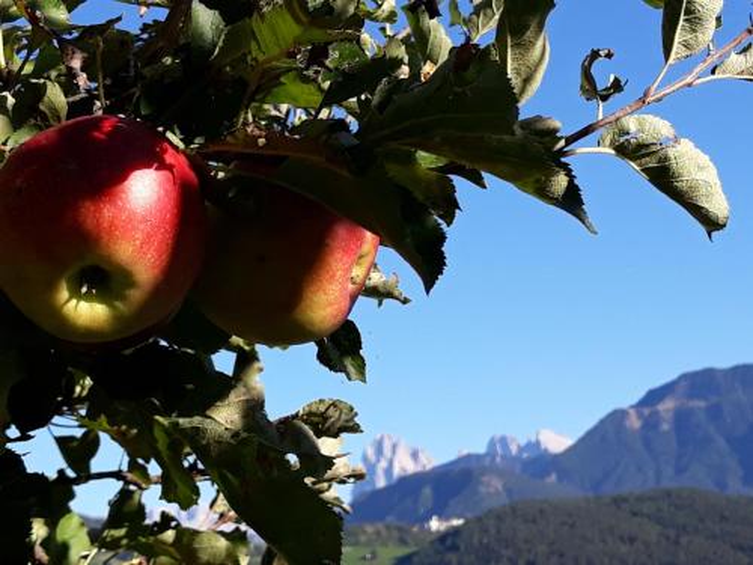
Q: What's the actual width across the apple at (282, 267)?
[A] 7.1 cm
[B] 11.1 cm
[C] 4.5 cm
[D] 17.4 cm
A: A
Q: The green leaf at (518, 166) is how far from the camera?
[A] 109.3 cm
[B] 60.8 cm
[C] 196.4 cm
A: B
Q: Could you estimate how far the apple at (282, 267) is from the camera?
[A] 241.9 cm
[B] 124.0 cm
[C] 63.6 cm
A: C
